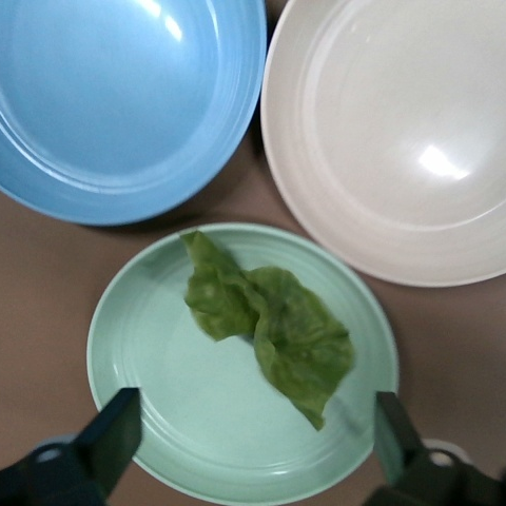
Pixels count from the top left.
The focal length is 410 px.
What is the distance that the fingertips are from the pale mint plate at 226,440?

0.13 metres

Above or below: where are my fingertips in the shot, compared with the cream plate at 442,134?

below

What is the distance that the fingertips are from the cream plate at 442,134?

0.17 metres

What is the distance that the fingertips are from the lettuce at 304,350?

0.07 metres

